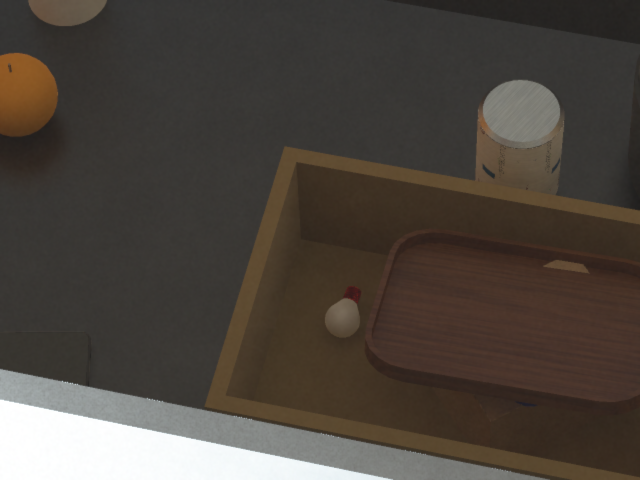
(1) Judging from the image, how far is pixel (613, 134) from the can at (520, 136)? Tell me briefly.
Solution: ~0.16 metres
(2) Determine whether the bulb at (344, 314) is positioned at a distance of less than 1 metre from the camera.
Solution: Nope
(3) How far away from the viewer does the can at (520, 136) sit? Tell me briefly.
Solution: Approximately 2.13 metres.
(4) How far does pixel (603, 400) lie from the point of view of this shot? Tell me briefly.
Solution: 1.95 metres, roughly.
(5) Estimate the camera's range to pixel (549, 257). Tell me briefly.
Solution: Approximately 2.09 metres.
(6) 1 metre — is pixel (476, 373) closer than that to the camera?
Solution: Nope
